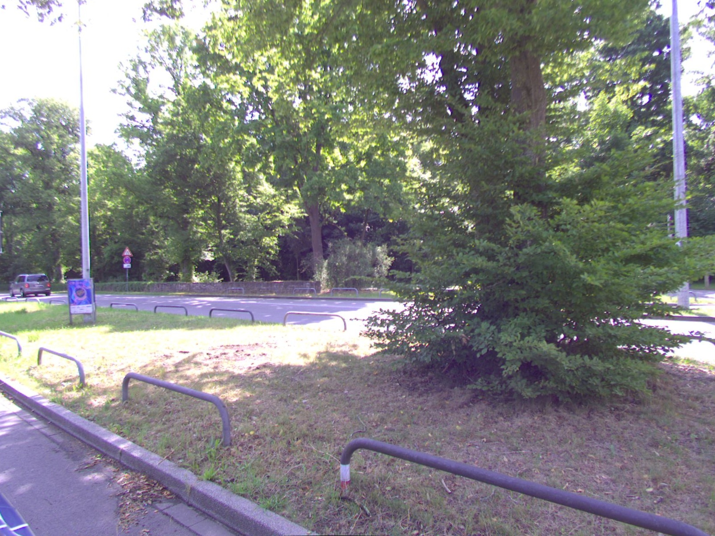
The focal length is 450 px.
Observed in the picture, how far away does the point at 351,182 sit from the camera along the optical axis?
24371 mm

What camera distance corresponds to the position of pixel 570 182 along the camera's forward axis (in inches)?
191

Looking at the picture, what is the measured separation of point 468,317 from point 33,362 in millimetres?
6545

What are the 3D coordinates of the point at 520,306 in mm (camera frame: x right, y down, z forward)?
(1550, 354, 4333)

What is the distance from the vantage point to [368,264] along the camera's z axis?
79.9 feet

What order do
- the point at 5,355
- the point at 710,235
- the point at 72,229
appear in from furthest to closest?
the point at 72,229 > the point at 5,355 > the point at 710,235

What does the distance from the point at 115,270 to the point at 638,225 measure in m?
46.6

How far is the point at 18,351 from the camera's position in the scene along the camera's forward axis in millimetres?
7755

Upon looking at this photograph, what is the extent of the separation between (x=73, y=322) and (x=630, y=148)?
1273 centimetres

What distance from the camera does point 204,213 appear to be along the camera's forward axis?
31.7m

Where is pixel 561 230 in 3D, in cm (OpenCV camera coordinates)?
(176, -32, 394)

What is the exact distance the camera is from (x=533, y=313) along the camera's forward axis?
4.10m

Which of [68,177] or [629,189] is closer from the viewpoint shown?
[629,189]

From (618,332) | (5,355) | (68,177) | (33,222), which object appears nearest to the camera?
(618,332)

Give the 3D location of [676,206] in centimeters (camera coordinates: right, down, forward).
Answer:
(297, -56, 430)

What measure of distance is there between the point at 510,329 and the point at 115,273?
1902 inches

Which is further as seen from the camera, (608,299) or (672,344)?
(608,299)

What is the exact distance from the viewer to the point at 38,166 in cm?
4825

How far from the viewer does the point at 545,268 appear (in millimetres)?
4017

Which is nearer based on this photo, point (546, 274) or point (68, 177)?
point (546, 274)

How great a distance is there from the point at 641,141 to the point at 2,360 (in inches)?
370

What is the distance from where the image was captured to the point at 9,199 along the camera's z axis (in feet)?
148

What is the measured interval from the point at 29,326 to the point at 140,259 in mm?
37741
